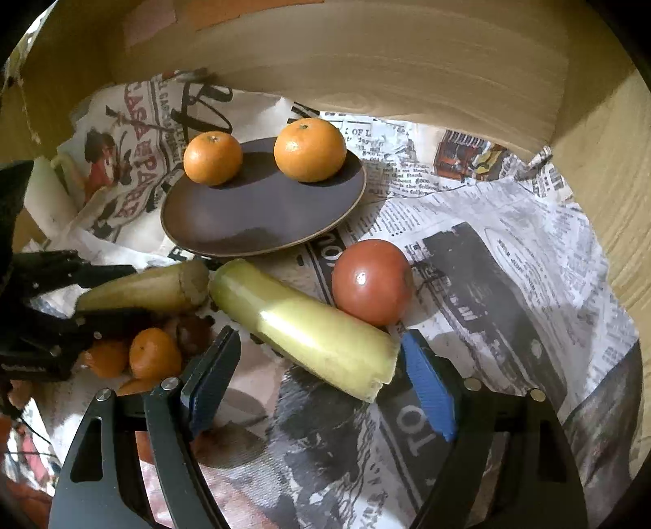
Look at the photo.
### Where along the depth axis is the dark plate located at <244, 220>, counting from the camera? (Unit: cm) Round it.
about 20cm

### Who's closer to the camera, the red tomato located at <372, 281> or the spot at <256, 150>?
the red tomato located at <372, 281>

### How far does the spot at <411, 114> lie from the point of view of this shot? (Unit: cm) Round it.
about 27cm

### Is the spot at <264, 320> in front of the wooden wall located at <387, 61>, as seen from the camera?
yes

### From where this photo was taken, how far away is the spot at <263, 121>? (Unit: cm) Round it.
about 29cm

### I'd like to know the distance between the spot at <113, 311> and the dark plate located at <244, 220>. (Unit: cm) Round it.
about 13cm

### The spot at <175, 89> closer than 10cm to the lens?
no

### Distance of the spot at <113, 311> from the lens? (Unit: cm) Round it.
about 11cm

